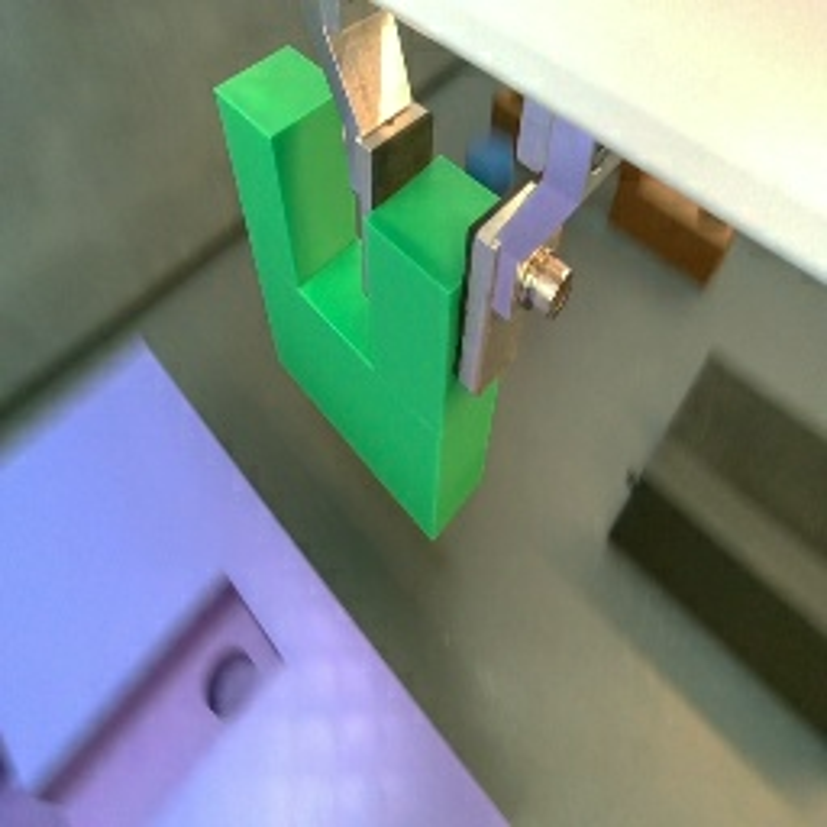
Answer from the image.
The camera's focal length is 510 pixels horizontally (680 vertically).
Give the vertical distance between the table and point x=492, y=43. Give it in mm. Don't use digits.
One hundred ninety-one millimetres

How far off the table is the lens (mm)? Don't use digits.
Two hundred twenty-eight millimetres

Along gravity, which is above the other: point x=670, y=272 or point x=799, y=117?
Point x=799, y=117

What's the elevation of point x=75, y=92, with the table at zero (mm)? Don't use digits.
Seventy-six millimetres

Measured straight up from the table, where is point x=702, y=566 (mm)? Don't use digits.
Thirty millimetres

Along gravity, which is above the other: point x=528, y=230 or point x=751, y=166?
Point x=751, y=166

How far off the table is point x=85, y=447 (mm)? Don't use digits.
Fifty-five millimetres

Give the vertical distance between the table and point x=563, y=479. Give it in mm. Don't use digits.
Zero millimetres

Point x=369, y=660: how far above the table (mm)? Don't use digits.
Fifty-four millimetres

